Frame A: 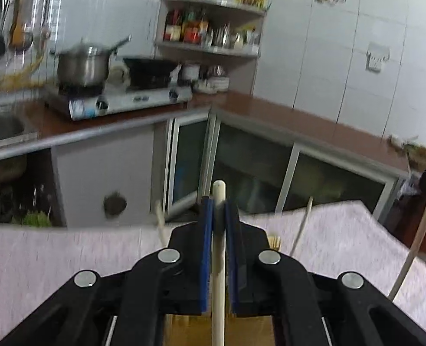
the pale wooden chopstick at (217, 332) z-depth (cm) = 11
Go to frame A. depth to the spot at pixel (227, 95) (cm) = 183
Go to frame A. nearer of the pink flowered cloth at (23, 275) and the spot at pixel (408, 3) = pink flowered cloth at (23, 275)
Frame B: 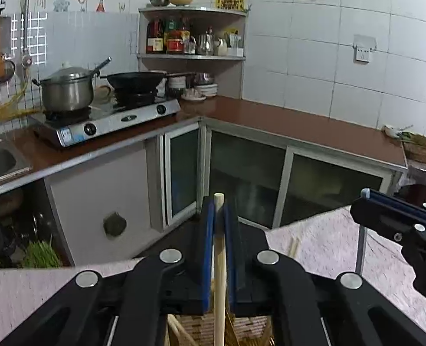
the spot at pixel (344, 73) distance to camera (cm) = 145
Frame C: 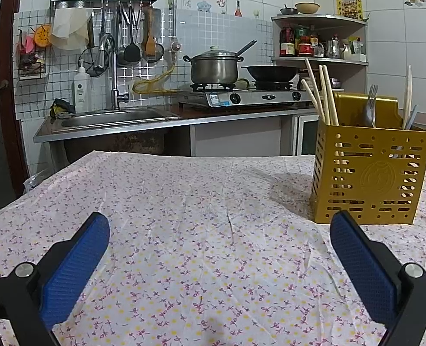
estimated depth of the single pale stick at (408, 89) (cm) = 31
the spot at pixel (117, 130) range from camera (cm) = 93
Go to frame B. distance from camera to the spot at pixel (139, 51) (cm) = 166
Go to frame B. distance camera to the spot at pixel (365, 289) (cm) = 6
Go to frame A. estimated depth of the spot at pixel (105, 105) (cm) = 101
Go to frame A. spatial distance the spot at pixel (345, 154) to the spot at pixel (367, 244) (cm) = 66
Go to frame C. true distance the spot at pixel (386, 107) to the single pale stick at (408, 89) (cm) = 5
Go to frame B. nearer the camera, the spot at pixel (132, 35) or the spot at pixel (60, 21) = spot at pixel (60, 21)
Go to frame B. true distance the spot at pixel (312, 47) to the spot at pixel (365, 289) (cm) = 177
